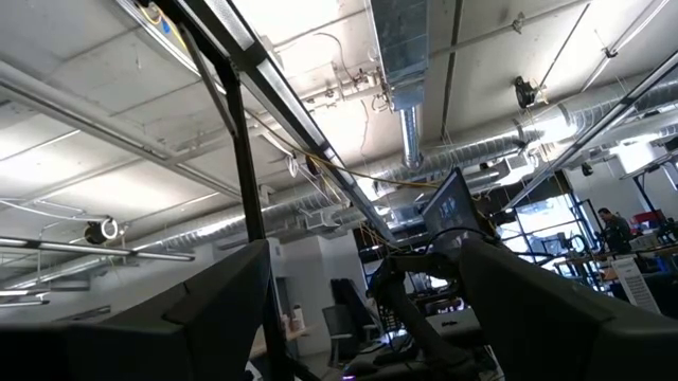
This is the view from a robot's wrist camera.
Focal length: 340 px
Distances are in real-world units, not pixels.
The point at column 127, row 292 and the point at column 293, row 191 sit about 299.2 centimeters from each other.
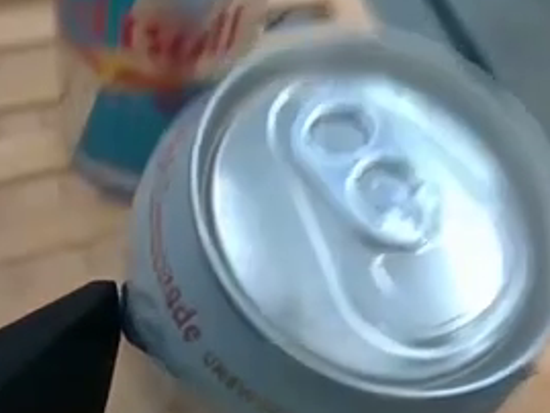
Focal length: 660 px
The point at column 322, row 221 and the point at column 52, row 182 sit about 14.4 centimeters from each other.
